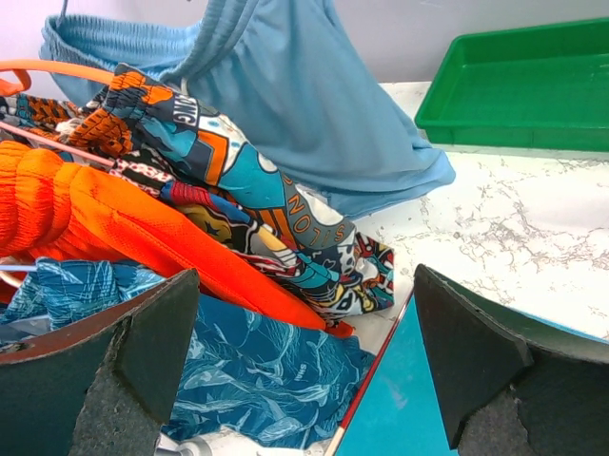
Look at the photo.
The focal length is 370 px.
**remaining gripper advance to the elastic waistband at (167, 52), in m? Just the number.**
0.340

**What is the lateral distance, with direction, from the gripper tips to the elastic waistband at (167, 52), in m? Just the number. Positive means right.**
-0.158

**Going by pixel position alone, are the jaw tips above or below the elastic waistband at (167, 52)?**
below

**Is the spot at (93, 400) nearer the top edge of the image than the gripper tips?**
no

